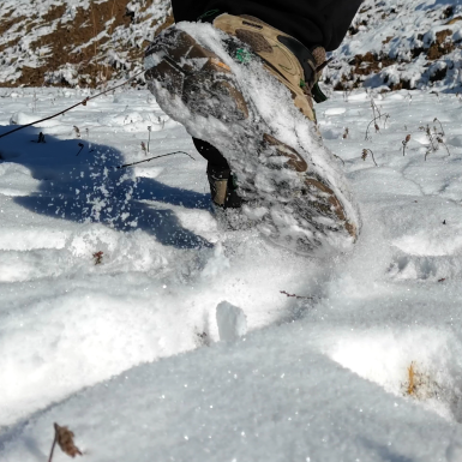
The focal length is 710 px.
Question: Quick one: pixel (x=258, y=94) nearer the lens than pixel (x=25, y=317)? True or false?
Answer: false

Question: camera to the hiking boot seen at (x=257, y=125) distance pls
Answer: 722 millimeters

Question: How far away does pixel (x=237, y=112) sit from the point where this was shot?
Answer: 722 millimeters

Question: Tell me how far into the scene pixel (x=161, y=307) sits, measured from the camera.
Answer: 655 millimeters

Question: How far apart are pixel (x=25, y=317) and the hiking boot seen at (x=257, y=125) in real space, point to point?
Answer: 284 millimeters

